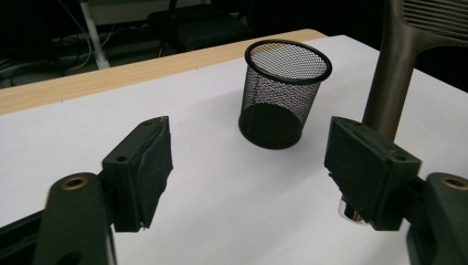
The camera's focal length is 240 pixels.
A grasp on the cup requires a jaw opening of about 0.075 m.
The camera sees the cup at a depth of 0.298 m.
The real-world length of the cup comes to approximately 0.126 m.
